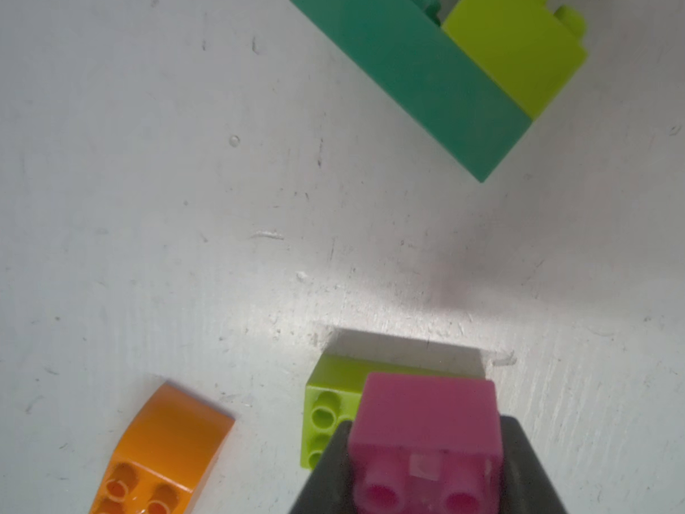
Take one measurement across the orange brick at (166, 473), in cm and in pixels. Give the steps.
Physical span ≈ 3.3 cm
Edge pixels: (115, 447), (200, 490)
Span in the image = √((200 − 115)² + (490 − 447)²) = 95 px
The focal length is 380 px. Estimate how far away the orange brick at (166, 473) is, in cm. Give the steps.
Depth = focal length × physical span / span in the image = 380 × 3.3 / 95 = 13.2 cm
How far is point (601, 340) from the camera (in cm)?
13.8
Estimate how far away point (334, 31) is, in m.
0.095
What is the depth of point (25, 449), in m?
0.156
